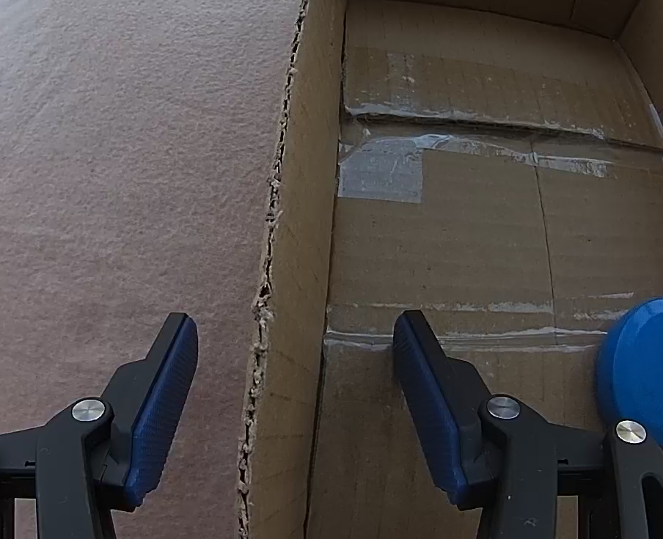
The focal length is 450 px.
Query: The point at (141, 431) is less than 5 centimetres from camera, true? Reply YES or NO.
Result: NO
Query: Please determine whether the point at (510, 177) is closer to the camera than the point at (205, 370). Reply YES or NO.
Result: NO
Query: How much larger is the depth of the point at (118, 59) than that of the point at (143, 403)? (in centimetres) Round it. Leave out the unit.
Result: 9
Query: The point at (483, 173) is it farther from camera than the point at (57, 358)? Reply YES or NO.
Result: YES
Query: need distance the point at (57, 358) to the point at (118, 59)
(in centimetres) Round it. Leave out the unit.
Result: 14
